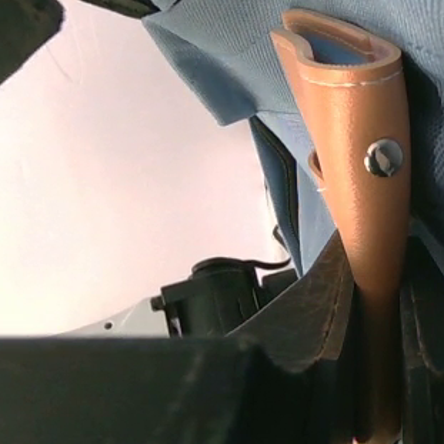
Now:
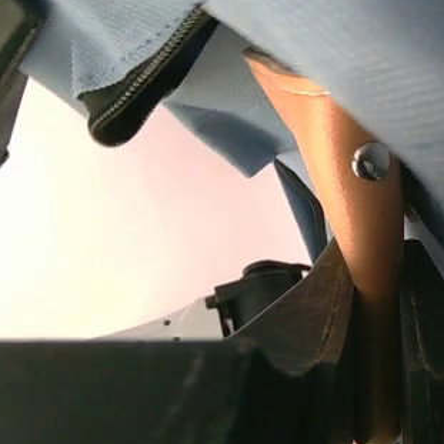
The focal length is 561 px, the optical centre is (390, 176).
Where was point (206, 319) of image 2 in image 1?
[152, 321]
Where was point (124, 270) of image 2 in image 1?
[55, 274]
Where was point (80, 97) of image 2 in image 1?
moved
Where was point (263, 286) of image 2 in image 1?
[213, 286]
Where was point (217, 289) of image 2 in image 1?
[164, 289]
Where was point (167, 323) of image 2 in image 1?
[109, 326]
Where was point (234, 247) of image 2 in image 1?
[176, 249]
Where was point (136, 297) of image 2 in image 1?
[67, 303]
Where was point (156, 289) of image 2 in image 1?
[90, 294]
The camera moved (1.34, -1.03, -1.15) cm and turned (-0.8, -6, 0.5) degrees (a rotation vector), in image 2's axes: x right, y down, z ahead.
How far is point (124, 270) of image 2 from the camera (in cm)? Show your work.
Match in image 1: (55, 274)
Lens distortion: small
With the camera's turn undone = (55, 274) rotated by (0.8, 6, -0.5) degrees = (132, 263)
Shift in x = 132 - 124 = 8 px, too small to triangulate
Depth by eye: about 75.7 cm
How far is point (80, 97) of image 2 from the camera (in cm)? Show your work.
Match in image 1: it moved, so can't triangulate
Depth by eye: about 13.3 cm
